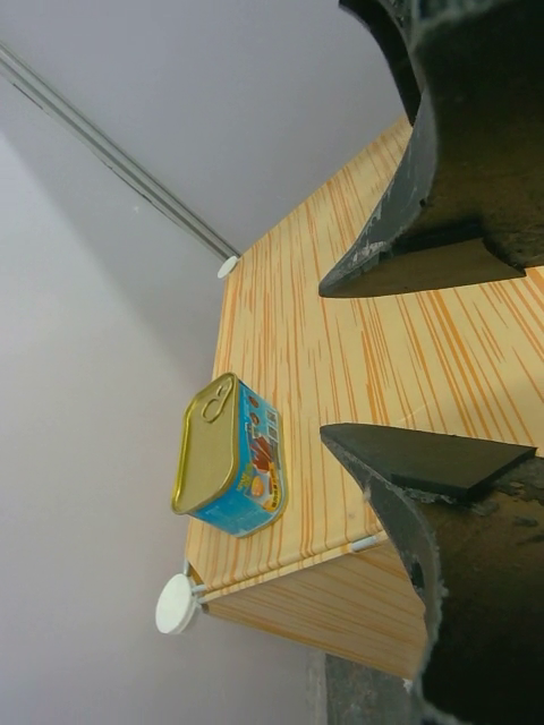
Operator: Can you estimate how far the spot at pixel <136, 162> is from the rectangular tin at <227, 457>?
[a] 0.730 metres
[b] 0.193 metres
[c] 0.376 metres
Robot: [a] 0.730 metres
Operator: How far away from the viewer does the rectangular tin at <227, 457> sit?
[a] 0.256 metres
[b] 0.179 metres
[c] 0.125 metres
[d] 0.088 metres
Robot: [a] 0.256 metres
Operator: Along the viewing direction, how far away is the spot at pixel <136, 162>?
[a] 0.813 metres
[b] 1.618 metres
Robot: [a] 0.813 metres
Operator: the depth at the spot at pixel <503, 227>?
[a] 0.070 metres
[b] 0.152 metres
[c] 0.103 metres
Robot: [a] 0.070 metres
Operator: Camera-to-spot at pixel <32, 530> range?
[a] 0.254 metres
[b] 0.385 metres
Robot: [b] 0.385 metres
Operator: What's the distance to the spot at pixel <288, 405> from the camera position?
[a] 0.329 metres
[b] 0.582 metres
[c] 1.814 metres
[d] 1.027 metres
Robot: [a] 0.329 metres
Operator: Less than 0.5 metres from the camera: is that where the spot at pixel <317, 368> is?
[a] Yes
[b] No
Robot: [a] Yes
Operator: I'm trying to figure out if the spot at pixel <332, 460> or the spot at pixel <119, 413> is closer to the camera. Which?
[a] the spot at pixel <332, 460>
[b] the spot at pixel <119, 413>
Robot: [a] the spot at pixel <332, 460>
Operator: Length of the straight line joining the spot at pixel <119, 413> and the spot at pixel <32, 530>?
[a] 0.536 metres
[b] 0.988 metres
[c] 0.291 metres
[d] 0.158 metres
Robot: [d] 0.158 metres
